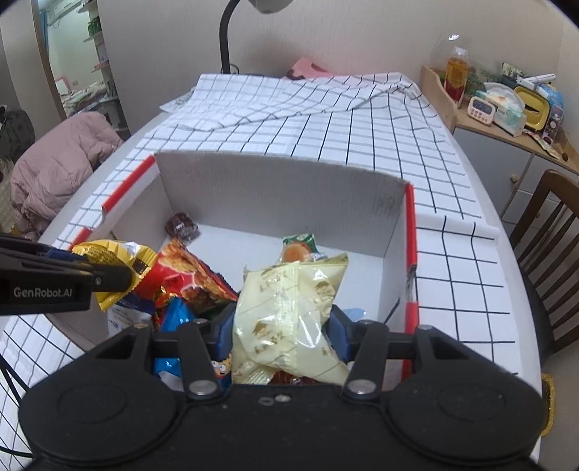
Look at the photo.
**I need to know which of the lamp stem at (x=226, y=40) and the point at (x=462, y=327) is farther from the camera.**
The more distant is the lamp stem at (x=226, y=40).

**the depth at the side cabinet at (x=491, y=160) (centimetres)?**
Maybe 54.4 centimetres.

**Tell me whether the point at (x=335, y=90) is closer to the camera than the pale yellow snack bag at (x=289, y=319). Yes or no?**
no

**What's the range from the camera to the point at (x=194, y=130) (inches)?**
Maybe 21.0 inches.

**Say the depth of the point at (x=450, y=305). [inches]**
Around 9.9 inches.

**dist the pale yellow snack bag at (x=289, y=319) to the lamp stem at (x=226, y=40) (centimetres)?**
The distance is about 82.5 centimetres.

